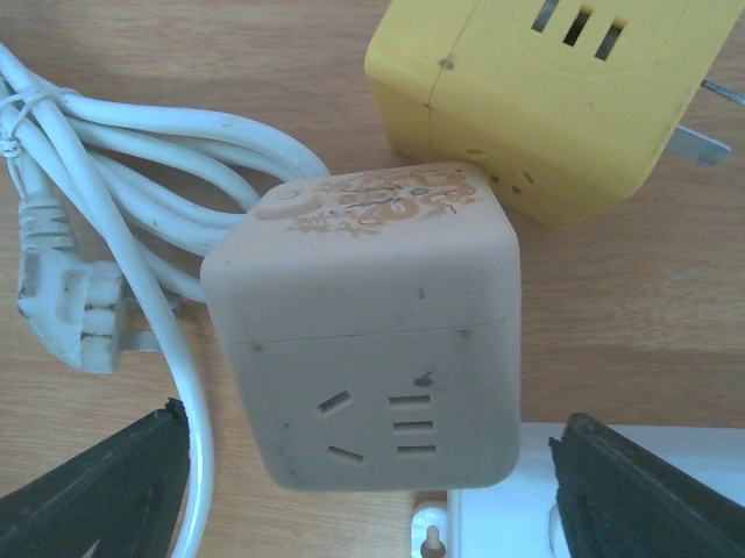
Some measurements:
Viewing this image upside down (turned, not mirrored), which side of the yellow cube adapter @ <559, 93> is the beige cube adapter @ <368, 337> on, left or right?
Right
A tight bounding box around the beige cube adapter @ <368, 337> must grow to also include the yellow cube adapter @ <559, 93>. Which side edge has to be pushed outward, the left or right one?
Right
